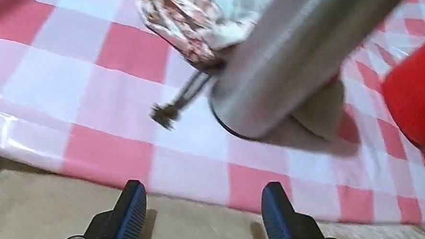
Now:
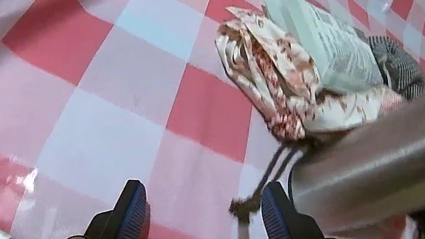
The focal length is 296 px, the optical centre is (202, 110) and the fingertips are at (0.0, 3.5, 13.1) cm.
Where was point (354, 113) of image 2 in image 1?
[247, 25]
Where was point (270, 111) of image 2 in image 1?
[182, 43]
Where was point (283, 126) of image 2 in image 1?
[194, 52]
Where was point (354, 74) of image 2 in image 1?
[261, 8]
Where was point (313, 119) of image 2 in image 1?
[215, 39]
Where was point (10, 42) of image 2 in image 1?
out of view
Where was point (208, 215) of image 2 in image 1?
[132, 121]
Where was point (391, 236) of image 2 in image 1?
[342, 151]
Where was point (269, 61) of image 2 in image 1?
[175, 7]
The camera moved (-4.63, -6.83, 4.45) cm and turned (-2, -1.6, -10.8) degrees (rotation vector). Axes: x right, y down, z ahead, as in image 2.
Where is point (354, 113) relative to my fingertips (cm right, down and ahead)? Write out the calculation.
Same point in image 1: (247, 25)
Lens distortion: large, but it has little effect on this depth
Without the rotation = (247, 25) rotated by (2, 1.6, 10.8) degrees = (272, 24)
Shift in y = 24 − 113 = -89 px
Pixels from centre = 24 − 110 = -86 px
Depth = (focal length × move down − pixels from centre × move ahead) ÷ shift = (296 × (-6.83) − (-86) × 4.45) ÷ (-89) = (-2021.68 − (-382.7)) ÷ (-89) = -1638.98 ÷ (-89) = 18.4 cm
Right of the camera ≈ 10.4 cm
Down from the camera ≈ 0.2 cm
Offset = (right, down, depth) − fingertips = (10.4, 0.2, 18.4) − (0.0, 3.5, 13.1) = (10.4, -3.3, 5.3) cm
Between the fingers? no
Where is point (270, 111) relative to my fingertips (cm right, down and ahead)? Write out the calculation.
Same point in image 1: (182, 43)
Lens distortion: small
Without the rotation = (182, 43) rotated by (2, 1.6, 10.8) degrees = (204, 30)
Shift in y = 30 − 111 = -81 px
Pixels from centre = 30 − 110 = -80 px
Depth = (focal length × move down − pixels from centre × move ahead) ÷ shift = (296 × (-6.83) − (-80) × 4.45) ÷ (-81) = (-2021.68 − (-356)) ÷ (-81) = -1665.68 ÷ (-81) = 20.6 cm
Right of the camera = (x − centre x) × depth ÷ focal length = (270 − 202) × 20.6 ÷ 296 = 4.7 cm
Down from the camera = (y − centre y) × depth ÷ focal length = (111 − 110) × 20.6 ÷ 296 = 0.1 cm
Offset = (right, down, depth) − fingertips = (4.7, 0.1, 20.6) − (0.0, 3.5, 13.1) = (4.7, -3.4, 7.5) cm
Between the fingers? no
